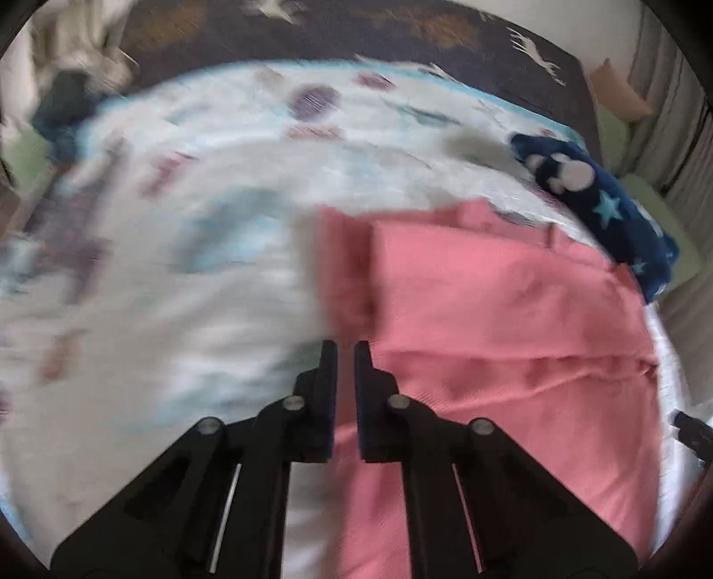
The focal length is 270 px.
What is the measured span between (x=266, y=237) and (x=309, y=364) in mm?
106

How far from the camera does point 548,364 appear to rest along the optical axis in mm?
148

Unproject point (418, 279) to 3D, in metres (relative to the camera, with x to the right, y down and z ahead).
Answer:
(0.042, -0.001, 0.156)

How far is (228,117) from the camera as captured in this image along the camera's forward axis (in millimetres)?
445

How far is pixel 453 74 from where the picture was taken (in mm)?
565

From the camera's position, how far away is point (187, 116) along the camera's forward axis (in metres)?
0.445

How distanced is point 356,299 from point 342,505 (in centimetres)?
11.4

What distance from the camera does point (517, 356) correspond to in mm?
146

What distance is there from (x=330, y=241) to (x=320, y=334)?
0.058 meters

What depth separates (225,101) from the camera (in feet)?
1.582

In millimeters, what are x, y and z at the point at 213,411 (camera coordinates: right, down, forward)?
(-75, 73, 128)

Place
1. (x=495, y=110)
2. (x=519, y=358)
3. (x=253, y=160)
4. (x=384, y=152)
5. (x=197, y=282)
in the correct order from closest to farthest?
(x=519, y=358) → (x=197, y=282) → (x=253, y=160) → (x=384, y=152) → (x=495, y=110)

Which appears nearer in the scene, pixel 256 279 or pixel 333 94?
pixel 256 279

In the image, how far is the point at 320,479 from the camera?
111mm

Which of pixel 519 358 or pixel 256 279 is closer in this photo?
pixel 519 358

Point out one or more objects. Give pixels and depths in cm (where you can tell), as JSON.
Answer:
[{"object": "dark headboard cloth", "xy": [401, 40]}, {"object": "navy star-patterned fleece", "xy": [614, 209]}, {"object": "pink garment", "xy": [490, 321], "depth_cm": 15.5}]

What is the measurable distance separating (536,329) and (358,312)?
127mm

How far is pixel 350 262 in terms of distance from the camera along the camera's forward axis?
0.536ft
